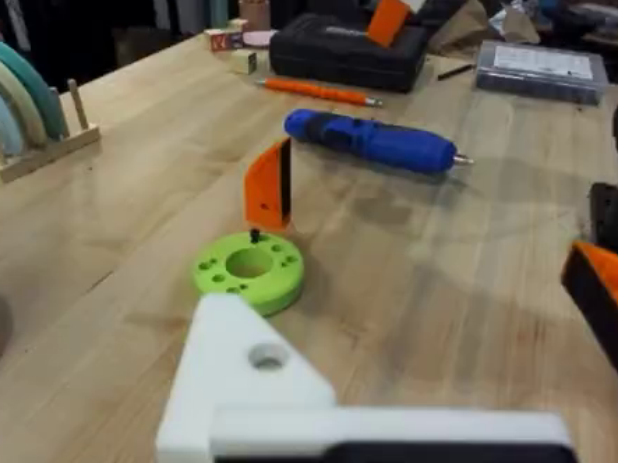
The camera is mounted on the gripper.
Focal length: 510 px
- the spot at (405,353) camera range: 14.2 in
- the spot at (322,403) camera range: 4.6 in
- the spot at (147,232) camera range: 18.6 in
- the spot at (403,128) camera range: 22.2 in
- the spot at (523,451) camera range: 3.9 in
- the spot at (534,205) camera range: 20.5 in
